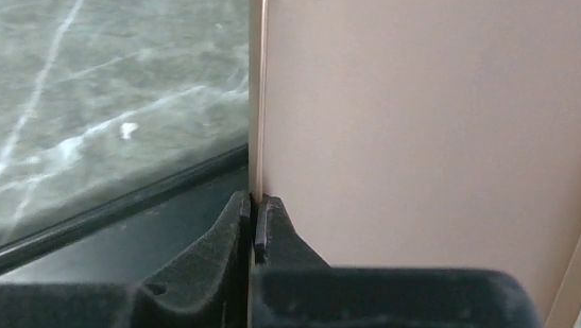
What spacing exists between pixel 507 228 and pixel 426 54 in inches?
3.44

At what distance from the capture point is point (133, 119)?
0.249 meters

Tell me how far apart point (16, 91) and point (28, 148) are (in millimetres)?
30

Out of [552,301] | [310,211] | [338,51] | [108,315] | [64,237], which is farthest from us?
[64,237]

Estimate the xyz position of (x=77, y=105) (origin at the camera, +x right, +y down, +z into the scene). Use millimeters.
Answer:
(-114, -31, 241)

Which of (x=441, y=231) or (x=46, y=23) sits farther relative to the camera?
(x=46, y=23)

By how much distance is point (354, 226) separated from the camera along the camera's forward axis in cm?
18.7

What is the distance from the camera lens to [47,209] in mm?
244

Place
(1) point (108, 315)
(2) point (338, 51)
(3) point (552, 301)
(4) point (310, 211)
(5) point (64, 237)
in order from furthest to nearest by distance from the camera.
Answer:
1. (5) point (64, 237)
2. (3) point (552, 301)
3. (4) point (310, 211)
4. (2) point (338, 51)
5. (1) point (108, 315)

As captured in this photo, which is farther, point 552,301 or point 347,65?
point 552,301

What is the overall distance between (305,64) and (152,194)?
0.441 ft

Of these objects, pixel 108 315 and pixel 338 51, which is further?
pixel 338 51

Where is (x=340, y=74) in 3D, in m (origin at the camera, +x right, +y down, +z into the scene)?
(0.018, -0.032, 0.164)

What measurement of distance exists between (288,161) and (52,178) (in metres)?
0.145

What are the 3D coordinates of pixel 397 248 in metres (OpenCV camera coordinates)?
(0.044, 0.035, 0.194)

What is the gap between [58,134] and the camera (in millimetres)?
241

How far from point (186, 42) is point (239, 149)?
0.216ft

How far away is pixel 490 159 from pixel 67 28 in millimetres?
215

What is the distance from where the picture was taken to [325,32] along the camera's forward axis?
0.158 metres

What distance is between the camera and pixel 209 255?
0.310 ft

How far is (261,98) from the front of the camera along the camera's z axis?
0.527ft

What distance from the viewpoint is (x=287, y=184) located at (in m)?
0.176

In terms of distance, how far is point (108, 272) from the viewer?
0.255 meters
